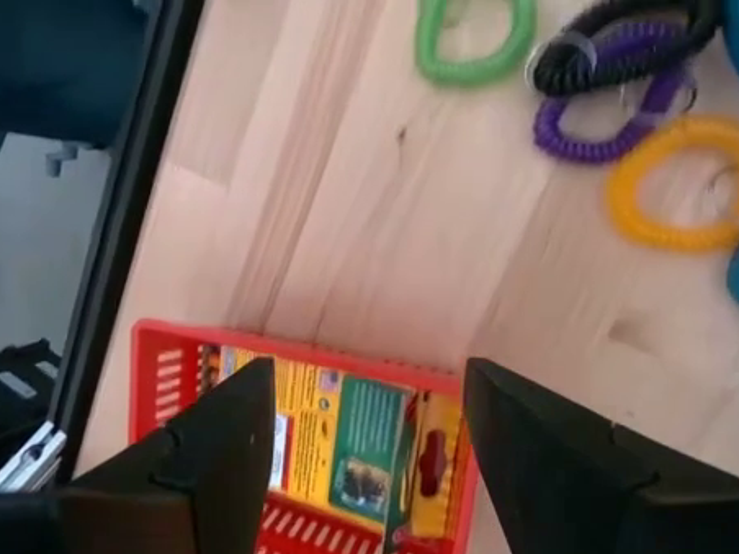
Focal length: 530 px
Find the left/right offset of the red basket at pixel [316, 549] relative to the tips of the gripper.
left: 0.6 inches
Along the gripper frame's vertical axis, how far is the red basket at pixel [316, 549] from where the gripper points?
down: 5.6 inches
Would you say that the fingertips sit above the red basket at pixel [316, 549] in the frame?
yes
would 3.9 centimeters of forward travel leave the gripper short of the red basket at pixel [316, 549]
yes
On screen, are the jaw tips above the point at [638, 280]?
no
